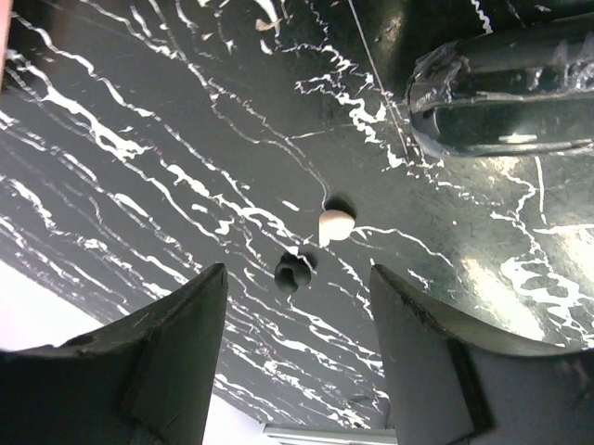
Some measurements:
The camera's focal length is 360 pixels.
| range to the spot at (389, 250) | 8 inches |
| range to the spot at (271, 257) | 10 inches |
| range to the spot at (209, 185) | 9 inches |
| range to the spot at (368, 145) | 6 inches |
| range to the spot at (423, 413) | 3 inches |
